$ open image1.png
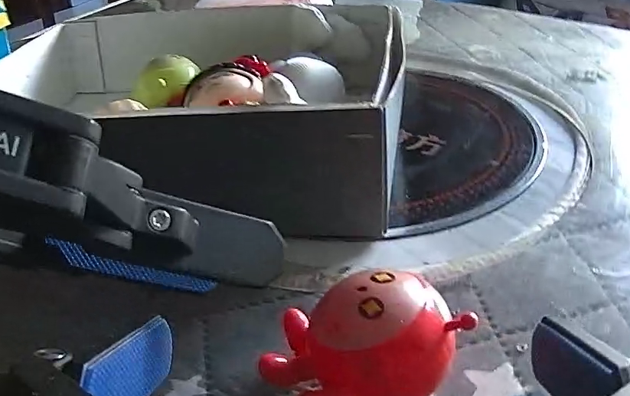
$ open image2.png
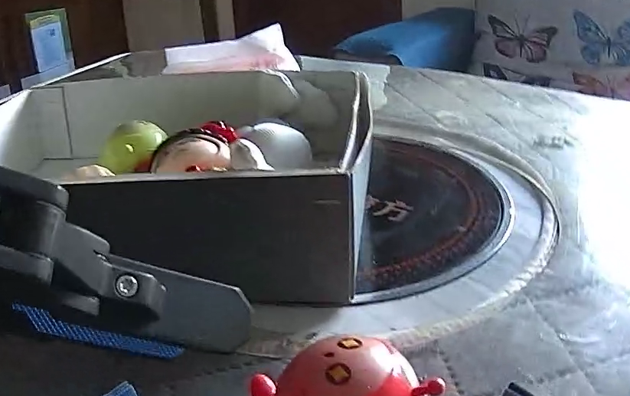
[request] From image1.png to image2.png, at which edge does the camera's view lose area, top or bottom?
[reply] bottom
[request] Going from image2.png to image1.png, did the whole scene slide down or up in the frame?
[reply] up
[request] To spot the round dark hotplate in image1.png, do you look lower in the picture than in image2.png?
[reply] no
